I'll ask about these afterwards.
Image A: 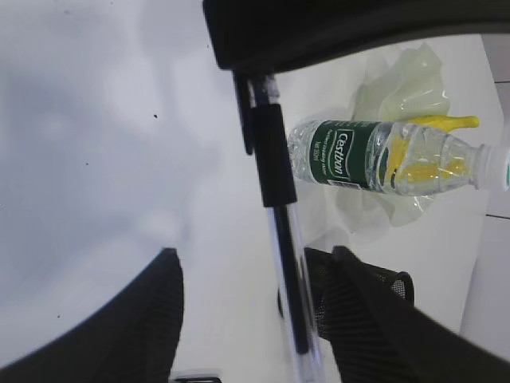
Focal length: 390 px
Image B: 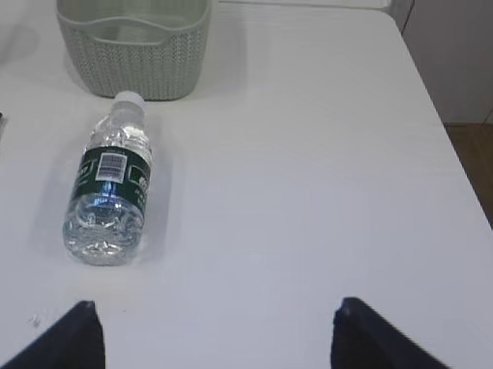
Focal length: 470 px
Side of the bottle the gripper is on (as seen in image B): right
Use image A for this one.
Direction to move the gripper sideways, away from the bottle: left.
